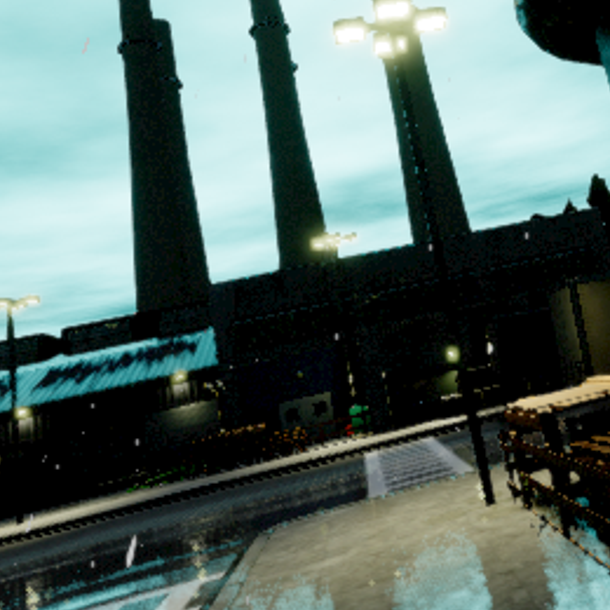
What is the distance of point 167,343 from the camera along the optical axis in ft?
180

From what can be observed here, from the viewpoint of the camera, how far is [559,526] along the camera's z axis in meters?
11.5

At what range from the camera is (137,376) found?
165 feet

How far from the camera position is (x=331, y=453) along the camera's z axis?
113 ft

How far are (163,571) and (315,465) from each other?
15.6 meters

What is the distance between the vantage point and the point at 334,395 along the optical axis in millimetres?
47206

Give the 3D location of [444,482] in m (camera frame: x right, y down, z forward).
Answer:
(3.38, 4.01, 18.64)

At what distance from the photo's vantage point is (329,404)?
47257mm

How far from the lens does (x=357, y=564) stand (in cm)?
1292

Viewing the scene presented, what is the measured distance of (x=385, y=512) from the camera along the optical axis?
55.1 ft

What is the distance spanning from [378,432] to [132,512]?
11068mm

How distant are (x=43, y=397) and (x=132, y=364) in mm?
4997

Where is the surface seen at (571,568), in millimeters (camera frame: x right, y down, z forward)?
(3216, 3088, 9393)

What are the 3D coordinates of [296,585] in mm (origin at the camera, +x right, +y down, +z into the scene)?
(48, 4002, 12730)

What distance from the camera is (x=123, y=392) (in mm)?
55515

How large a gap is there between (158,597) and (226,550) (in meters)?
3.22
